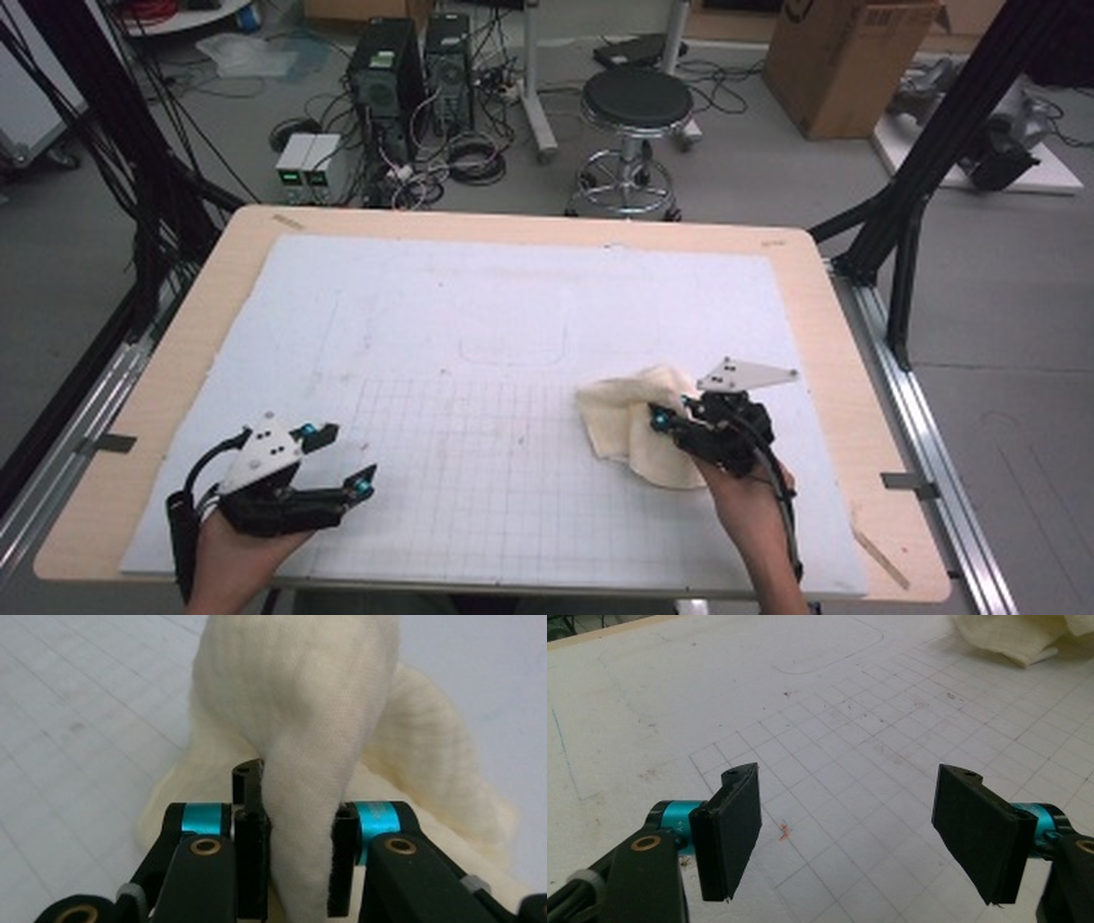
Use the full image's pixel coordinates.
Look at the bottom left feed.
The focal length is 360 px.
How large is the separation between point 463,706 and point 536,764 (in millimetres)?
47

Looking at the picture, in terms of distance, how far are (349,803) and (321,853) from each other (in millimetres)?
16

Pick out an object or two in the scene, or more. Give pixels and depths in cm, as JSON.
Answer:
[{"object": "cream cloth", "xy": [306, 702], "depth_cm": 8.4}]

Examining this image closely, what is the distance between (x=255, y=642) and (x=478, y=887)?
0.238 feet

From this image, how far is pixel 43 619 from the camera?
28.6 centimetres

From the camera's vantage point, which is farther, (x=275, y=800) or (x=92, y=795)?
(x=92, y=795)

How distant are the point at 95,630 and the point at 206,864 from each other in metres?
0.276

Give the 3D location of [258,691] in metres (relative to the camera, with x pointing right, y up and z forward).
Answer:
(-0.004, 0.021, 0.096)

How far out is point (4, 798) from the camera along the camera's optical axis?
183mm

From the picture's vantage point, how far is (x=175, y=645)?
0.258m

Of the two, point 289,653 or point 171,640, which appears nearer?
point 289,653

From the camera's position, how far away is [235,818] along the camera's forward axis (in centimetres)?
8.4

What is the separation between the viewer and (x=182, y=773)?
0.178m

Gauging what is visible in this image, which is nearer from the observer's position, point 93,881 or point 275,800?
point 275,800

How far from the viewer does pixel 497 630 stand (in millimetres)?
256

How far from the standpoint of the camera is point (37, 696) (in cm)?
23.0

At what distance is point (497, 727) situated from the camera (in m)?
0.206

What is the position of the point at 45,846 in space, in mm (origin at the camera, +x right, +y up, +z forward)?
(-112, -38, 166)
